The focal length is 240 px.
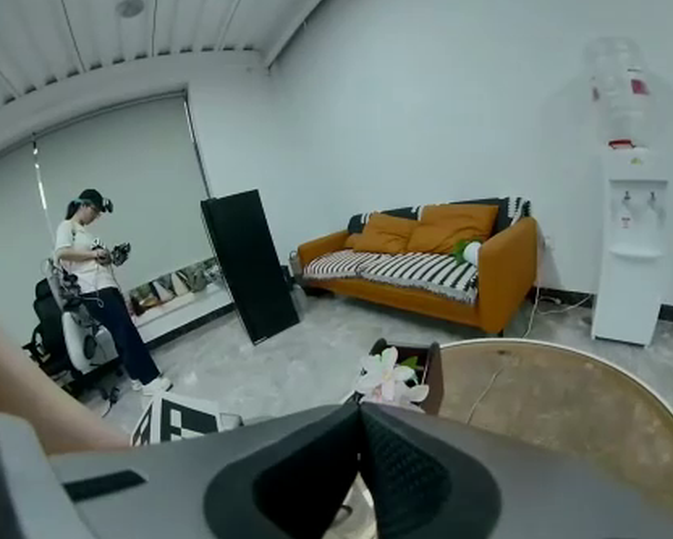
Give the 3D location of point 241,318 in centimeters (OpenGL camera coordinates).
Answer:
(-70.3, -35.2, -174.6)

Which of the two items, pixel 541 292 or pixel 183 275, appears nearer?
pixel 541 292

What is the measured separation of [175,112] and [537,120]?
3.47m

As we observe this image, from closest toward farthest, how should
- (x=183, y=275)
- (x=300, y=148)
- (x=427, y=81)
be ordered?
(x=427, y=81) → (x=183, y=275) → (x=300, y=148)

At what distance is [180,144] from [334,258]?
7.541 ft

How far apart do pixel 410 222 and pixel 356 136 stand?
98.9 cm

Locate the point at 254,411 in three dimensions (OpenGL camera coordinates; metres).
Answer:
(-0.437, -0.732, -1.137)

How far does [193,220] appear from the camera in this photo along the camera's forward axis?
2650 mm

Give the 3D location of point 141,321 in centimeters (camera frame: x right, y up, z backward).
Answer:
(-210.5, -52.5, -225.8)

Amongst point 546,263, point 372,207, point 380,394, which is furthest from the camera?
point 372,207

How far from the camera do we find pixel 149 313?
7.566 ft

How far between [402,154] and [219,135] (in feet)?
6.79

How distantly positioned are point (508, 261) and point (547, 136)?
0.78 meters

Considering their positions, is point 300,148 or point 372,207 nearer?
point 372,207

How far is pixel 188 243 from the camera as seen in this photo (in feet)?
8.62

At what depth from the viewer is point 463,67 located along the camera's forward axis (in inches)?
45.43

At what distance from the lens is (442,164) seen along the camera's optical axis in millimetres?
1543

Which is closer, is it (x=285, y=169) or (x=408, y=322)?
(x=408, y=322)

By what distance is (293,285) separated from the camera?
282.4 cm

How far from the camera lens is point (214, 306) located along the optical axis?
265.2 centimetres

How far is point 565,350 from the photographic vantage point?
362 mm

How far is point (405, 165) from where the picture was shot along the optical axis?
5.909 feet

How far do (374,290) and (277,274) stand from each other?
79.9cm
